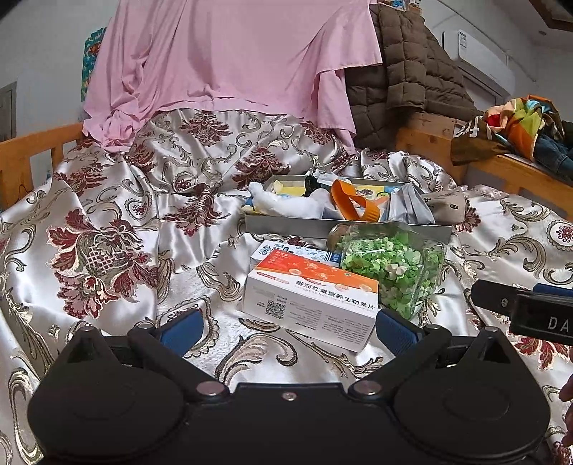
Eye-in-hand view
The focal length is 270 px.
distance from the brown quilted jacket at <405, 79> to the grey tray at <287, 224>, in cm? Around 69.7 centimeters.
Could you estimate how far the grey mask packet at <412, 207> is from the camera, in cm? Maybe 40.8 centimeters.
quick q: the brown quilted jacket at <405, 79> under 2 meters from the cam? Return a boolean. True
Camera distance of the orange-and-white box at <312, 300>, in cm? Looks like 23.2 centimeters.
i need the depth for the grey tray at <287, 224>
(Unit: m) The depth is 0.425 meters.
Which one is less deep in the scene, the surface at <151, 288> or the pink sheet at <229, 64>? That's the surface at <151, 288>.
